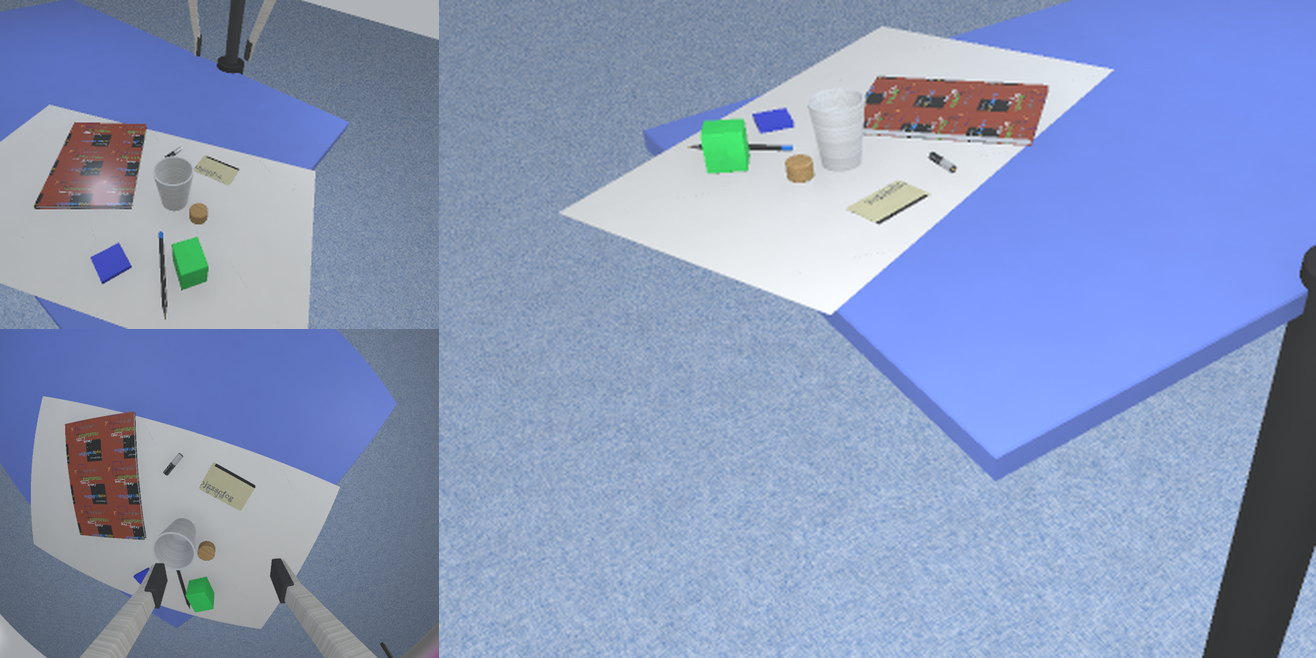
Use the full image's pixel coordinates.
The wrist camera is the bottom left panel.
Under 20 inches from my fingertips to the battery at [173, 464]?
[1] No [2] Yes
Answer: [2]
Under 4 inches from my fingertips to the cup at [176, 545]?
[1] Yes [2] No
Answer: [2]
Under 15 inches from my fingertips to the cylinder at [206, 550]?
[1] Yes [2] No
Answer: [1]
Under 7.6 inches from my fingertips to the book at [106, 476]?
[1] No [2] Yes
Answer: [1]
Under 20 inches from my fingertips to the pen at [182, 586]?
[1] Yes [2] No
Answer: [1]
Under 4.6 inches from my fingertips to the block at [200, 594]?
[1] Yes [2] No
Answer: [2]
